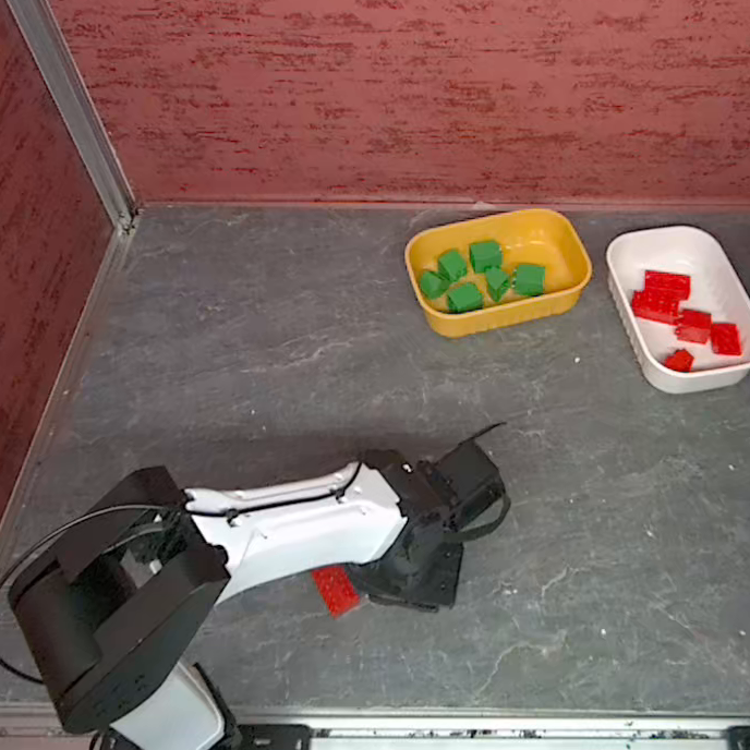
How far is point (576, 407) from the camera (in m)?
1.02
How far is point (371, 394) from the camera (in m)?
1.03
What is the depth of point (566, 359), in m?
1.07
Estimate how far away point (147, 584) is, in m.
0.45
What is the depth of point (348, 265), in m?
1.17
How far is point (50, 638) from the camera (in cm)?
45.3
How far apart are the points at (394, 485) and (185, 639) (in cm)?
20.1
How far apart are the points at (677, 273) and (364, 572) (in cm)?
62.7
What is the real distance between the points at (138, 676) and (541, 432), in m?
0.61
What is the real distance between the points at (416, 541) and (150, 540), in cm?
21.9
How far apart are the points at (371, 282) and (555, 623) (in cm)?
52.9
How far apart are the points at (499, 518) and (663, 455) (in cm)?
31.0
